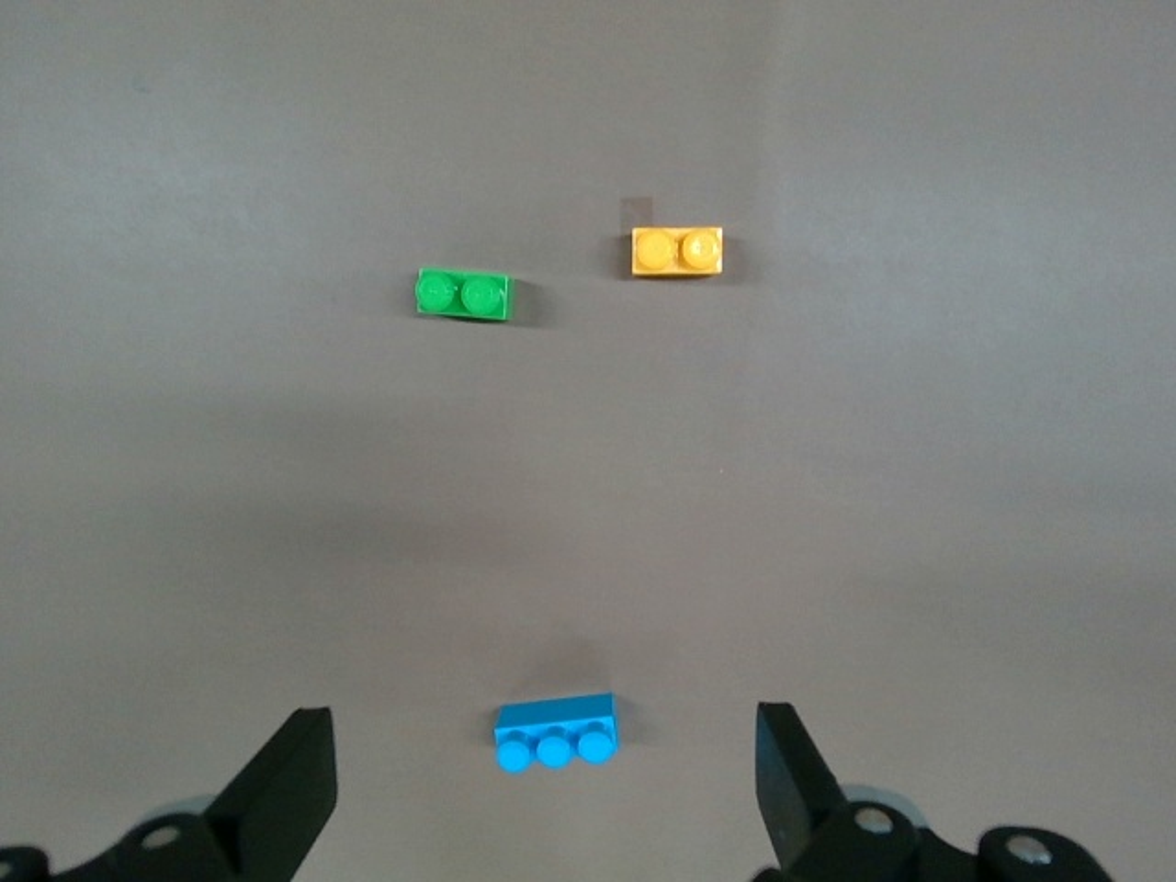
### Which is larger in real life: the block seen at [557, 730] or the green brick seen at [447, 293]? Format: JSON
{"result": "block"}

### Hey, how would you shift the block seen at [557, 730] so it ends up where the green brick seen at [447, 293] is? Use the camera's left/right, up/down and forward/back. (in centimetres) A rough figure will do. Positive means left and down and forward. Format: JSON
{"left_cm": 7, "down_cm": -33, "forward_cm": -7}

